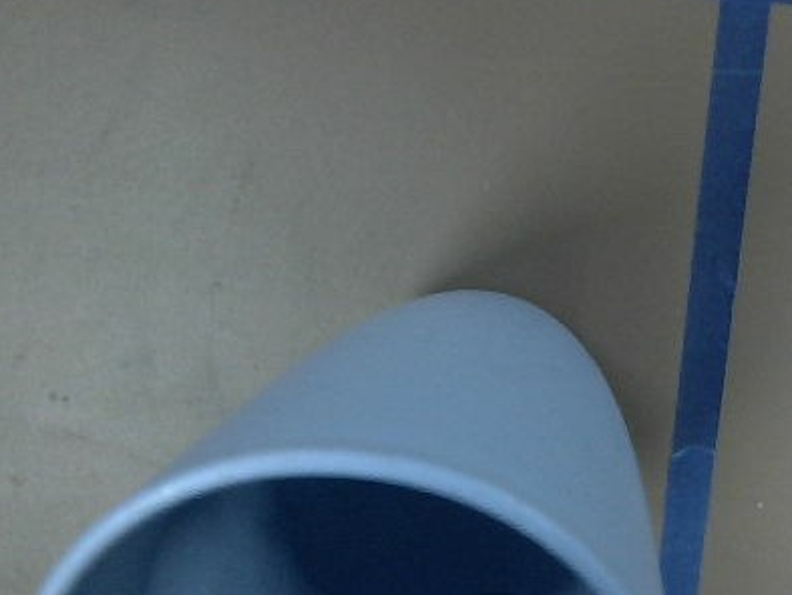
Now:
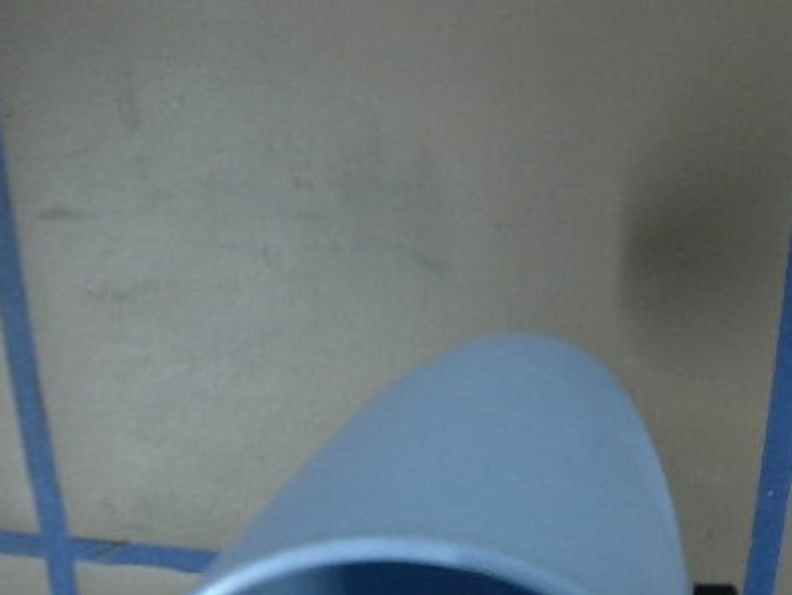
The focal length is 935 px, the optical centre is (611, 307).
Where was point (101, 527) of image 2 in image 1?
out of view
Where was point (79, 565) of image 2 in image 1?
out of view
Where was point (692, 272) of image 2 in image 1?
hidden
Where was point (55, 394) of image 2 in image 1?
out of view
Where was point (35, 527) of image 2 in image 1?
out of view
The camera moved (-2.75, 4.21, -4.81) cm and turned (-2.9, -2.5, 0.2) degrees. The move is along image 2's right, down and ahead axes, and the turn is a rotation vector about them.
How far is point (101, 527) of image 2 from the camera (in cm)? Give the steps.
Same point in image 1: out of view, so can't triangulate
Depth by eye: about 31.3 cm
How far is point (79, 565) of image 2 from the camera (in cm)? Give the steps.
Same point in image 1: out of view, so can't triangulate
Depth by eye: about 31.9 cm
